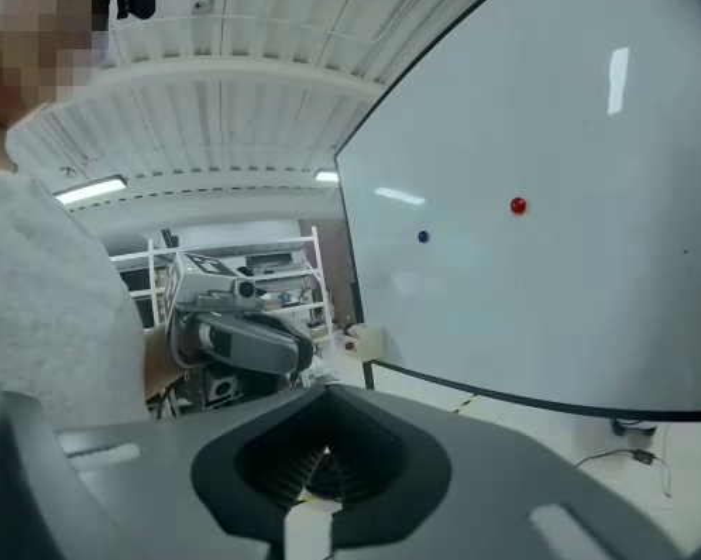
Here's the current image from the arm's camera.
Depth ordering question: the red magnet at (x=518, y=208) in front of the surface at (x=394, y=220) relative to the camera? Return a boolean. True
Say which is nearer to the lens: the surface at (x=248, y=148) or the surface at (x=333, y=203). The surface at (x=248, y=148), it seems.
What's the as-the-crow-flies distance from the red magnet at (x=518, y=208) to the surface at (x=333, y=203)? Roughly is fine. It's about 3.3m.
